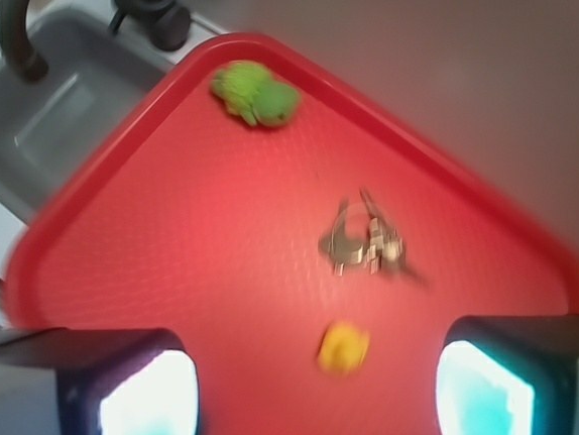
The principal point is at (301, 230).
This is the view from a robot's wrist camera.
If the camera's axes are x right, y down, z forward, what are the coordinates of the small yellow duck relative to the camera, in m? (0.031, 0.081, 0.237)
